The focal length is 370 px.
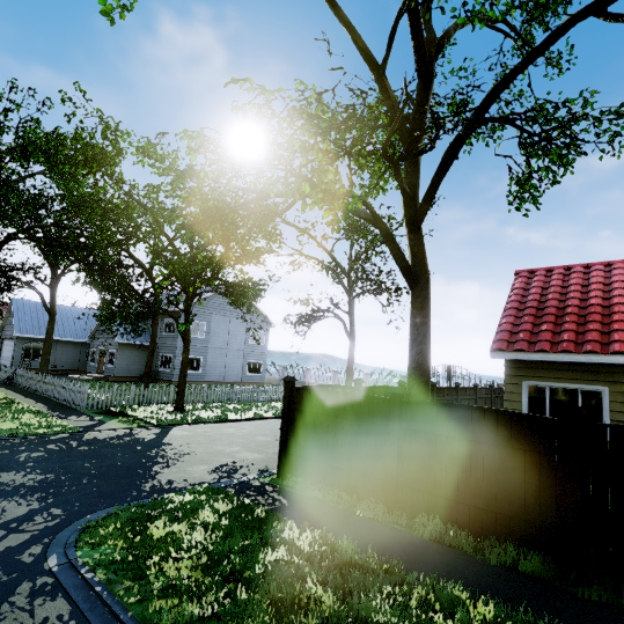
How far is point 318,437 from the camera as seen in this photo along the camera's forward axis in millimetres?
8125

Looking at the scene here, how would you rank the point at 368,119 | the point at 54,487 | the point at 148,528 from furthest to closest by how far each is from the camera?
1. the point at 368,119
2. the point at 54,487
3. the point at 148,528

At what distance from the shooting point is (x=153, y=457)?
31.7 feet

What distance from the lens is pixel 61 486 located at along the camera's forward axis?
7203 millimetres

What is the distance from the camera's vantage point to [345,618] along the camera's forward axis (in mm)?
3665

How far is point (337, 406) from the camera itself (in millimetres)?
7936

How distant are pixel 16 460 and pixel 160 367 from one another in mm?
23872

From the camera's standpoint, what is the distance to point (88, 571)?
4449mm

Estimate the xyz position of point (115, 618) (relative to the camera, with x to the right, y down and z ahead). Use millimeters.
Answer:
(-1998, 3124, 3712)

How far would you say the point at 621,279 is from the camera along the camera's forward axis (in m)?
11.2

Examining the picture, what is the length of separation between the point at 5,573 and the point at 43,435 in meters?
8.31

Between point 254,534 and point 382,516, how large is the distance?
228cm

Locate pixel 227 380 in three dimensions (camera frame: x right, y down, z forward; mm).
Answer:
(-7768, 6360, 34100)

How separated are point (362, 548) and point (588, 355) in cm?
800

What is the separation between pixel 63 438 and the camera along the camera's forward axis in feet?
36.6

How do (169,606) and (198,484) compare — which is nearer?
(169,606)

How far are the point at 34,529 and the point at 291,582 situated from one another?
3.96 metres

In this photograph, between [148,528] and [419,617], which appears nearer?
[419,617]

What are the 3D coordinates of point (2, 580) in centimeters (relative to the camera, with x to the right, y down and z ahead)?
(-353, 308, 421)

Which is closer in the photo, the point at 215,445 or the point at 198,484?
the point at 198,484

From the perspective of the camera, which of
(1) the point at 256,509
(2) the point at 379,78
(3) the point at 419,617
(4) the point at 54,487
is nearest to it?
(3) the point at 419,617

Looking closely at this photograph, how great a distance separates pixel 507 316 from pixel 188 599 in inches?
453

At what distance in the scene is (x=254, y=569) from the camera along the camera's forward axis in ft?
14.5
